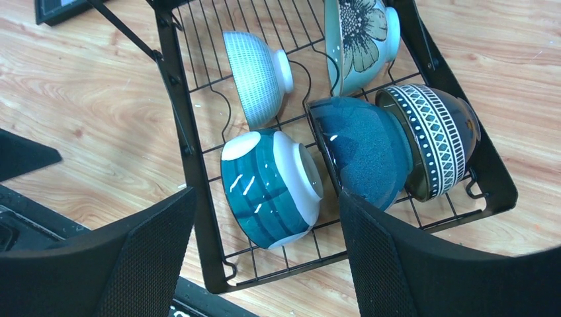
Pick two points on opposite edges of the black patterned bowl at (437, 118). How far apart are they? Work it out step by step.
Physical span ~ 8.9 cm
Opposite edges: (416, 84), (453, 186)
Span in pixels = sqrt((453 - 416)**2 + (186 - 84)**2) = 109 px
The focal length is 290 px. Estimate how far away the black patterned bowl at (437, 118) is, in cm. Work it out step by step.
Depth = focal length * physical span / span in pixels = 290 * 8.9 / 109 = 23.7 cm
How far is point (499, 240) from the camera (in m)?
0.287
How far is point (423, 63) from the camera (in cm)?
30.6
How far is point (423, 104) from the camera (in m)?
0.222
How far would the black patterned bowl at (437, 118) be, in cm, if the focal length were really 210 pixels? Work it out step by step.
Depth = focal length * physical span / span in pixels = 210 * 8.9 / 109 = 17.1 cm
